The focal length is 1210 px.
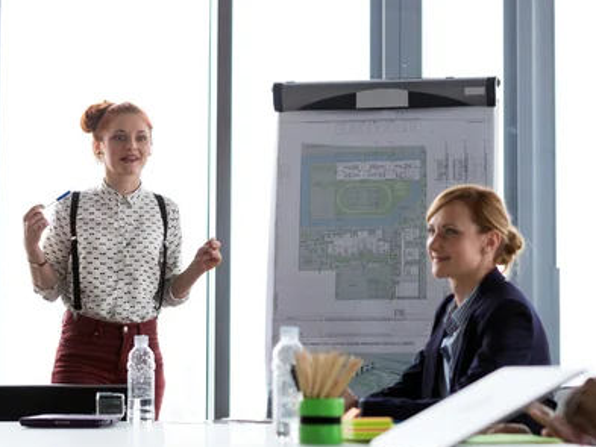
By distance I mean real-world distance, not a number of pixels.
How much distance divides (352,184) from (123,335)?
1015 millimetres

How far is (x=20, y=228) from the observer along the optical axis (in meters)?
5.15

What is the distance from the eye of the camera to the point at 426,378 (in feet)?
11.5

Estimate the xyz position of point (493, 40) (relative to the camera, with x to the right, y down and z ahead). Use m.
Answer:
(0.84, -0.79, 5.19)

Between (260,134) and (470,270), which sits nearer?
(470,270)

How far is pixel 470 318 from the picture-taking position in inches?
131

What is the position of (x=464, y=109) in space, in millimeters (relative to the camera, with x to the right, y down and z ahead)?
(619, -422, 4477)

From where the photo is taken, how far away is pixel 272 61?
5204mm

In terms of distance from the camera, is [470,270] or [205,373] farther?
[205,373]

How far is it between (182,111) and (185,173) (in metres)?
0.26

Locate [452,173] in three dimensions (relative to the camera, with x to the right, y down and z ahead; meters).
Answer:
(0.57, -0.19, 4.46)

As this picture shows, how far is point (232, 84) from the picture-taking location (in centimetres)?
519

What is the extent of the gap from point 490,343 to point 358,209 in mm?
1414

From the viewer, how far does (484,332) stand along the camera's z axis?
3.24 m

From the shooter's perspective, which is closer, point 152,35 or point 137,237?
point 137,237

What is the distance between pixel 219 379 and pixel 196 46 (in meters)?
1.42

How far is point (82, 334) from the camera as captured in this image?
425 centimetres

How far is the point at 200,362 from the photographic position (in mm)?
5182

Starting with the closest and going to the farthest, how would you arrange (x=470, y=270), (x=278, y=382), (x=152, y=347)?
1. (x=278, y=382)
2. (x=470, y=270)
3. (x=152, y=347)

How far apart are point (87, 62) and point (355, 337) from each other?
1.71m

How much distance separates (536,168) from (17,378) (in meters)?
2.37

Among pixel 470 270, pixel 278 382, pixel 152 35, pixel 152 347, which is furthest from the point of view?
pixel 152 35

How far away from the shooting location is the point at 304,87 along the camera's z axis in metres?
4.58
